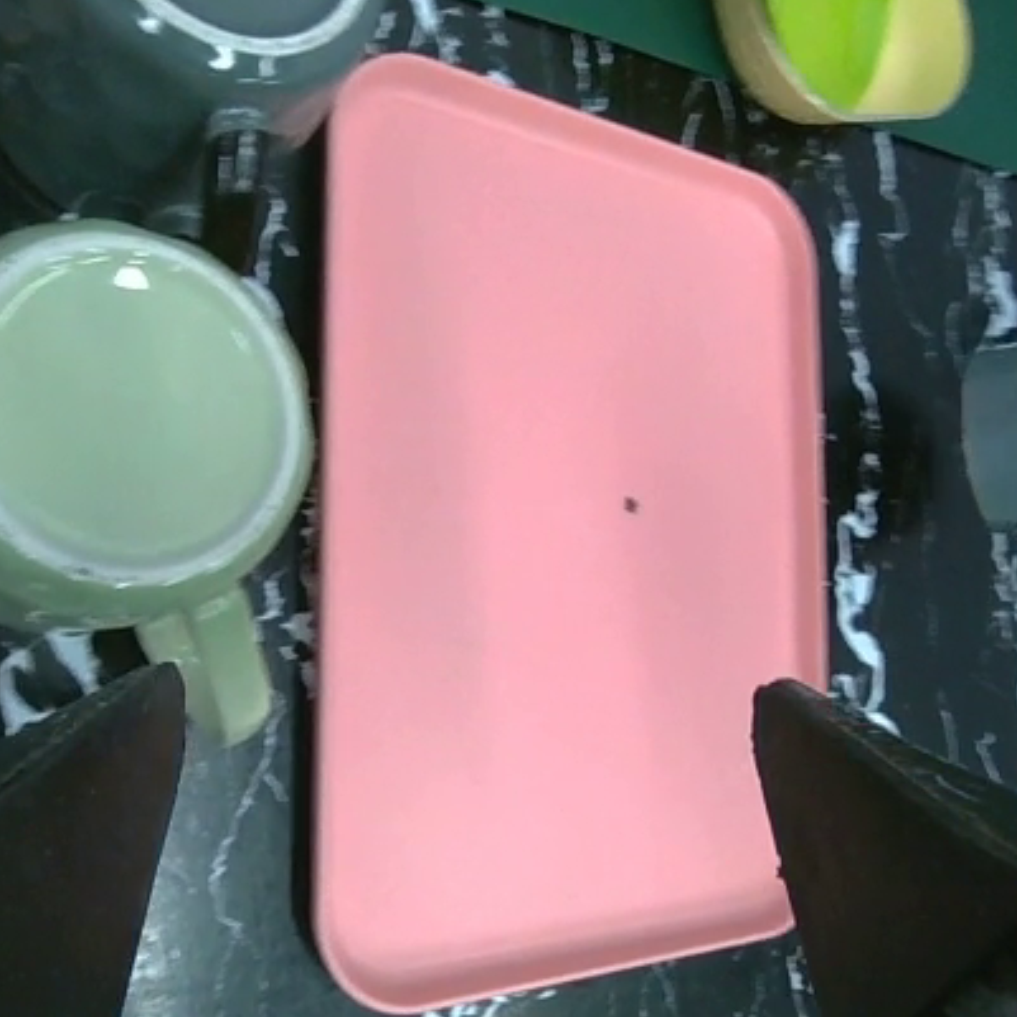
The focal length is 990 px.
Estimate depth: the pink tray near (574, 495).
A) 19 centimeters B) 36 centimeters
B)
Along its longest axis, how long is the pink tray near (574, 495)?
A) 15 centimeters B) 31 centimeters C) 7 centimeters
B)
Give me the range from the camera to the mug near (95, 427).
A) 19 centimeters B) 9 centimeters C) 6 centimeters D) 13 centimeters
A)
